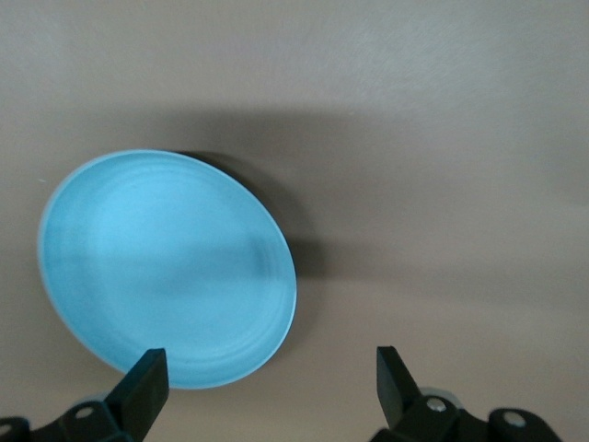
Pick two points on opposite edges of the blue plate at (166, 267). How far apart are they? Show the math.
Actual size ≈ 20.5 cm
Edges: (40, 230), (295, 306)
Size in the image = √((295 − 40)² + (306 − 230)²) = 266 px
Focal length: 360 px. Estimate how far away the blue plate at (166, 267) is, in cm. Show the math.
Depth = focal length × actual size ÷ size in the image = 360 × 20.5 ÷ 266 = 27.7 cm
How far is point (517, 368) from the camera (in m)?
0.282
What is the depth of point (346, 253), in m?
0.267
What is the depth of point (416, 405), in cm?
10.5
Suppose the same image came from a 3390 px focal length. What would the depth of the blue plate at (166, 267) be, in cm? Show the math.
Depth = focal length × actual size ÷ size in the image = 3390 × 20.5 ÷ 266 = 261.3 cm
